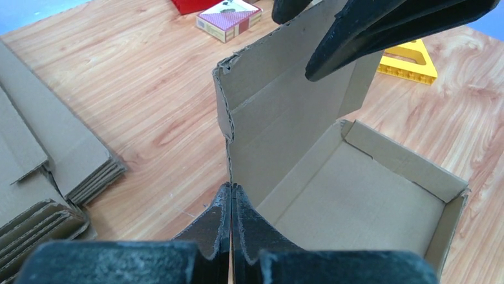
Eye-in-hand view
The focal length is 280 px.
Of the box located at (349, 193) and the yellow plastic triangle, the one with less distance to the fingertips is the box.
